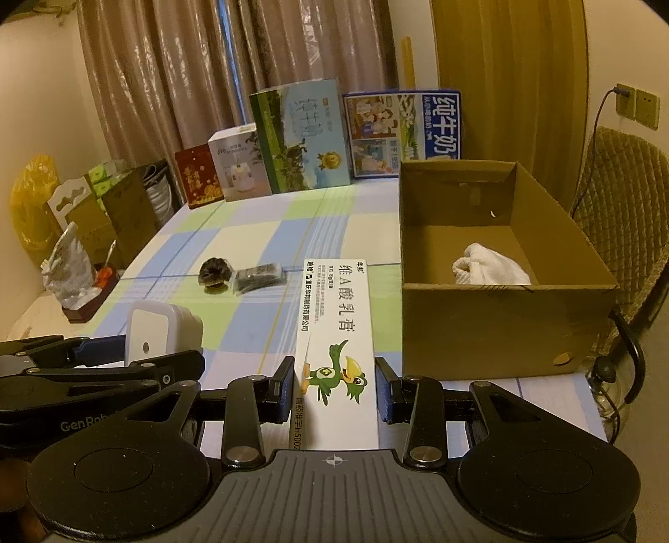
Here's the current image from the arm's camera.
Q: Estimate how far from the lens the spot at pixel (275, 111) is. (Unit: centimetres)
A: Its depth is about 62.4 cm.
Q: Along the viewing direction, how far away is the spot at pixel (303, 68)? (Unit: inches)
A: About 50.3 in from the camera.
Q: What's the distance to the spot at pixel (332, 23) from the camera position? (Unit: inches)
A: Somewhere near 44.2 in.
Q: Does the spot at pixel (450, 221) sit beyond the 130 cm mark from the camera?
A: No.
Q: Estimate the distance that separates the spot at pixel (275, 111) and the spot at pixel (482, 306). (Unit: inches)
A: roughly 24.6 in
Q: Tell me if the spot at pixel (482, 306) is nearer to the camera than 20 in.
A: Yes.
